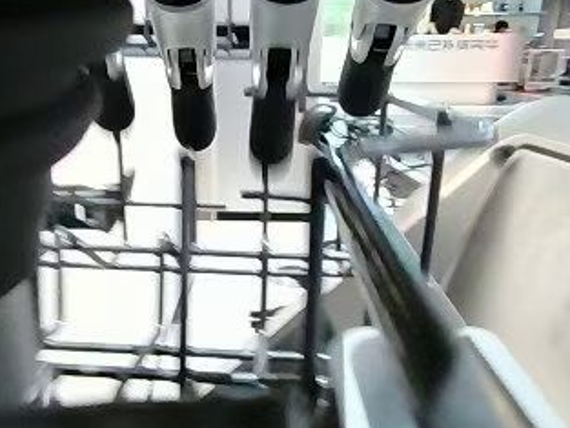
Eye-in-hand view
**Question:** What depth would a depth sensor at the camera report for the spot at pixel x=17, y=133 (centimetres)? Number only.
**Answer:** 6.8

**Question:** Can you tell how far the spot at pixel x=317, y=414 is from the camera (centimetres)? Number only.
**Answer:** 12.2

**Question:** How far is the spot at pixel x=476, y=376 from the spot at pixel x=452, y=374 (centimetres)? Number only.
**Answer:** 0.3

